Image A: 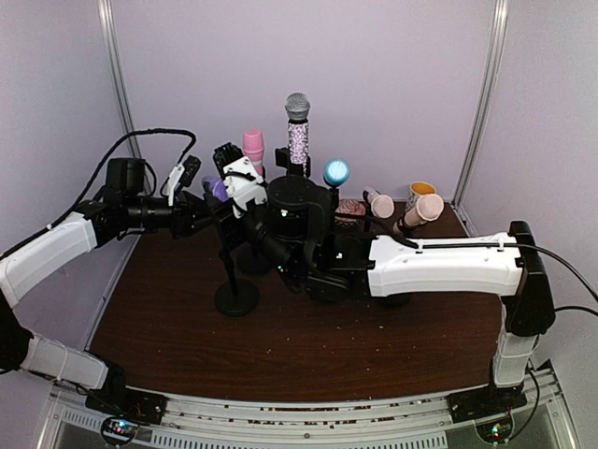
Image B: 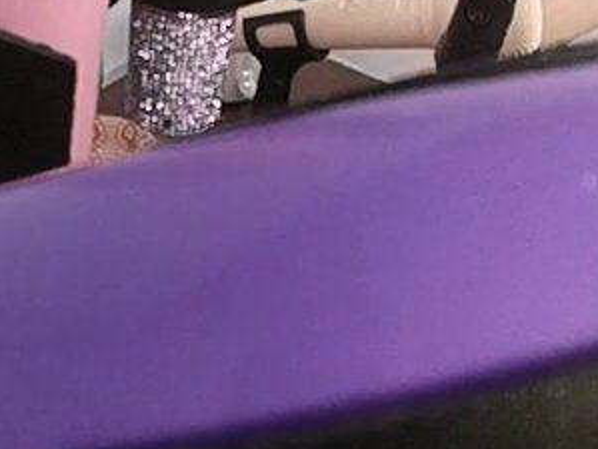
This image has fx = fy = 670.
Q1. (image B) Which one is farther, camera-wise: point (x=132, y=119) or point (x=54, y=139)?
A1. Point (x=132, y=119).

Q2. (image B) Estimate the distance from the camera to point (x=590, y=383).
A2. 1.5 inches.

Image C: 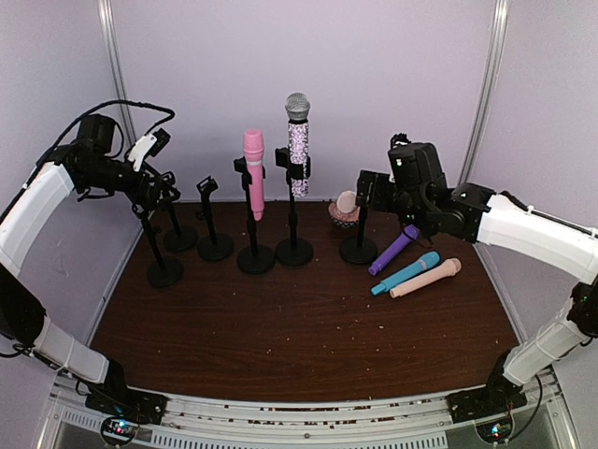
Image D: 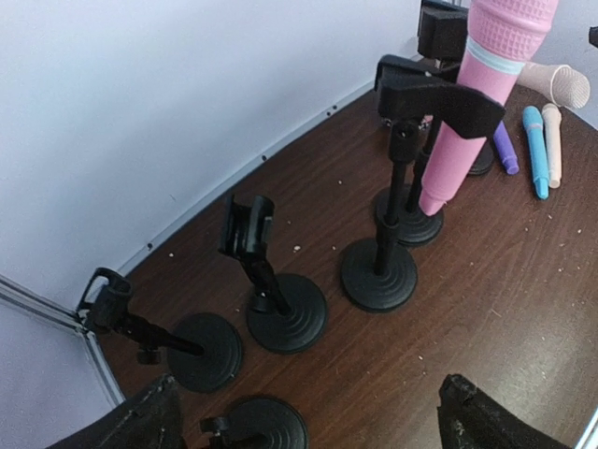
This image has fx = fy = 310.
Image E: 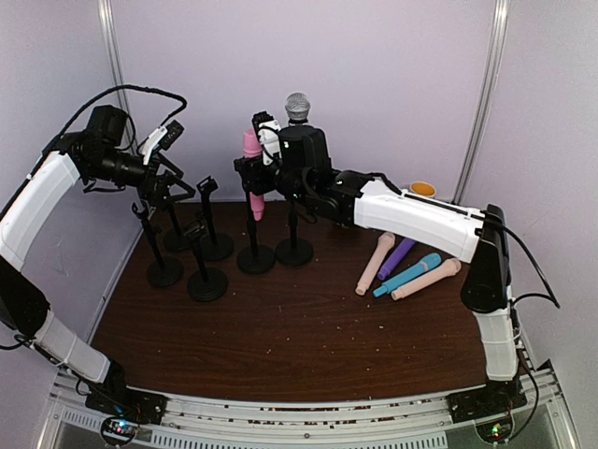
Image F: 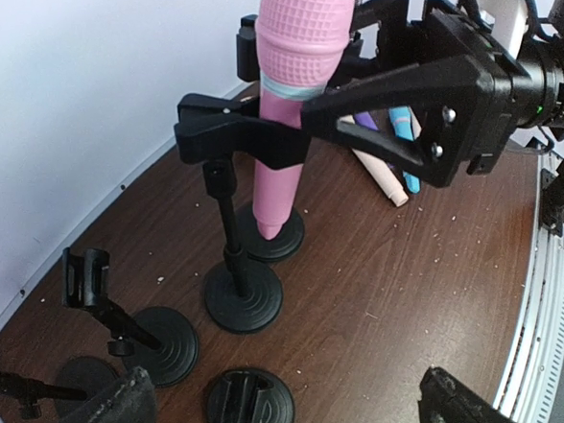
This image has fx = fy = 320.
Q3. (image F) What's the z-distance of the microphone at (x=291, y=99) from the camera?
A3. 6.2 inches.

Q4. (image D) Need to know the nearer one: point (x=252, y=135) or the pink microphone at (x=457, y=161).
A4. The pink microphone at (x=457, y=161).

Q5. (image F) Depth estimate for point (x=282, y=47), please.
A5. 5.2 inches.

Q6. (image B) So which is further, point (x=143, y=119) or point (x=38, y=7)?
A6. Point (x=143, y=119).

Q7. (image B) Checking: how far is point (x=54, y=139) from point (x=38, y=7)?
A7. 1.1 inches.

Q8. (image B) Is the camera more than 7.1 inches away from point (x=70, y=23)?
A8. No.

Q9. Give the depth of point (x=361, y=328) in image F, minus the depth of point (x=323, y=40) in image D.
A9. -3.5 inches.

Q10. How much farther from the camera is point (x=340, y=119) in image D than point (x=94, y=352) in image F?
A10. 8.9 inches.

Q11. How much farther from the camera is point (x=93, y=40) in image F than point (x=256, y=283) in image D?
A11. 3.3 inches.

